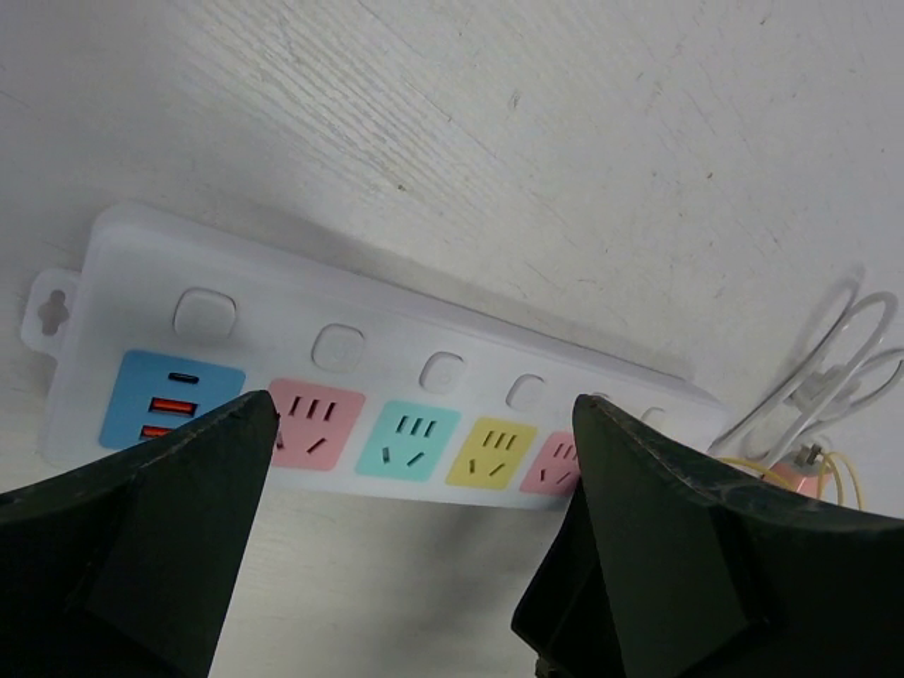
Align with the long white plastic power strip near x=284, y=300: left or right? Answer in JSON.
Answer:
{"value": "left"}
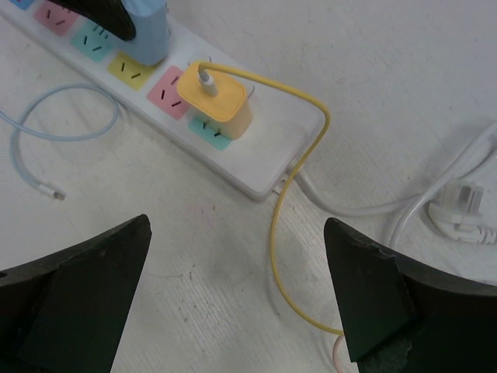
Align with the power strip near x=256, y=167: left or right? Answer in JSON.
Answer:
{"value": "right"}
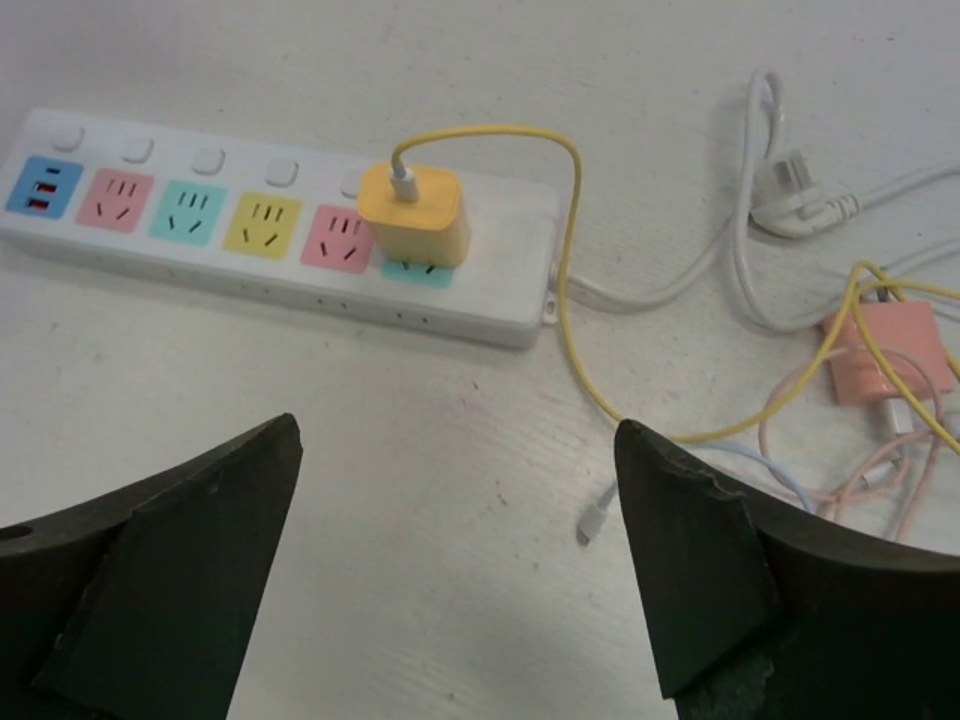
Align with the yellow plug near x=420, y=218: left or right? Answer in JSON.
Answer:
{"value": "left"}
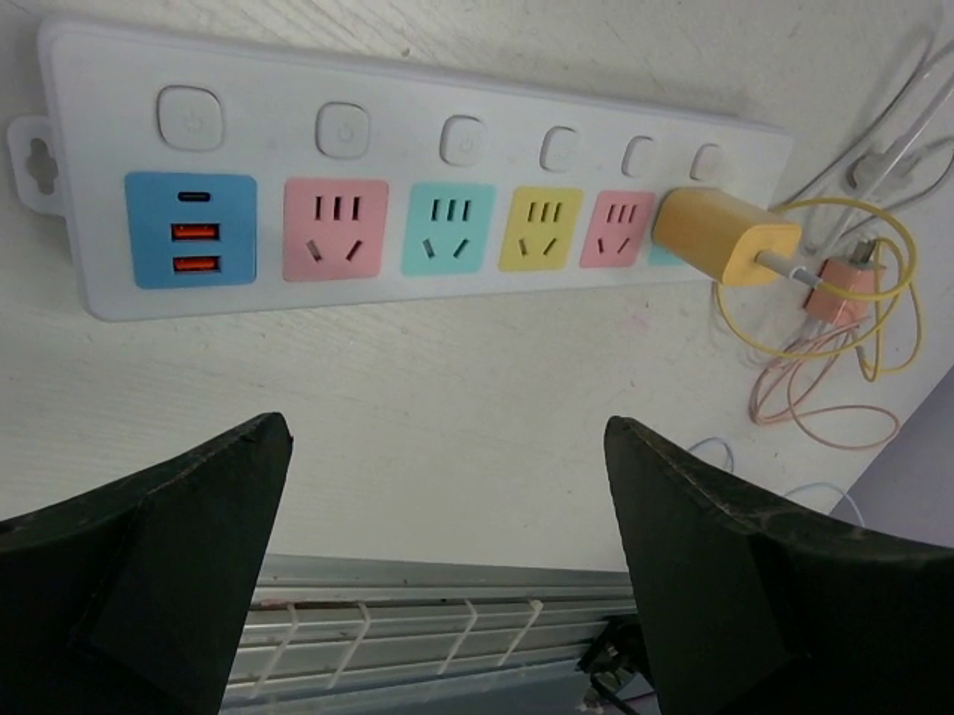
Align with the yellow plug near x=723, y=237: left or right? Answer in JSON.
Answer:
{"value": "right"}
